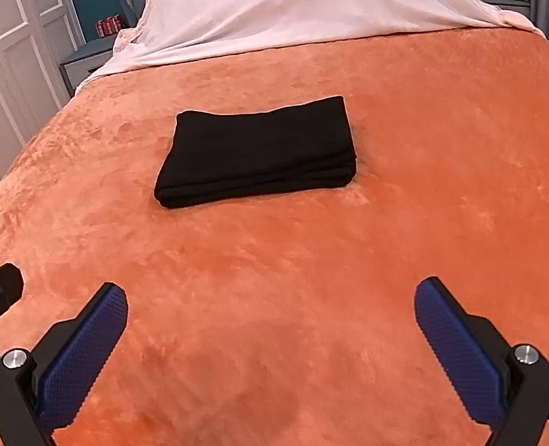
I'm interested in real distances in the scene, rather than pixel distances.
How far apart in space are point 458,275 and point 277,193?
272 mm

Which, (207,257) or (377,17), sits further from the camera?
(377,17)

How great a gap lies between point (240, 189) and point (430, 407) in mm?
370

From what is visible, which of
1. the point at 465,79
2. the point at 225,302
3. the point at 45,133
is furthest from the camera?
the point at 45,133

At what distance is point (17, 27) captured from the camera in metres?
1.179

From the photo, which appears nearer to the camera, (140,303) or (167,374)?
(167,374)

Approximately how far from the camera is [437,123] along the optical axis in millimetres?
573

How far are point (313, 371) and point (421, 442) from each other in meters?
0.124

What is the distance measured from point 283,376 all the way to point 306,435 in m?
0.064

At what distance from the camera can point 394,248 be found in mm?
401

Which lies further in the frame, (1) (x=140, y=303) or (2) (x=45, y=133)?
(2) (x=45, y=133)

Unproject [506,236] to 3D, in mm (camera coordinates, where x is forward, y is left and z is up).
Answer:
(376, -292, -27)

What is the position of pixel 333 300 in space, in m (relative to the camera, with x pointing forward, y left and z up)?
(0.366, -0.063, -0.083)

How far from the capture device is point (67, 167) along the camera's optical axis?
25.66 inches

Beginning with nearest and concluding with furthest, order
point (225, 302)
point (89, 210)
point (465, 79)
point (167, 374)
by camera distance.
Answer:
point (167, 374) → point (225, 302) → point (89, 210) → point (465, 79)

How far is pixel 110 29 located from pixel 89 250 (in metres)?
1.870

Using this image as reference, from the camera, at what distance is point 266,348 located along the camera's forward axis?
0.336 metres

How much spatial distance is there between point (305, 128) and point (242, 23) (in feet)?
2.268

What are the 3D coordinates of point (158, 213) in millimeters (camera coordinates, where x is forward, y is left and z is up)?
(511, 175, 12)

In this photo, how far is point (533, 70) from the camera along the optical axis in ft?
2.256

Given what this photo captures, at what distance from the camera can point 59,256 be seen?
0.467 meters

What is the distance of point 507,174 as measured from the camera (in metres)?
0.452

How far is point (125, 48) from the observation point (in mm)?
1262
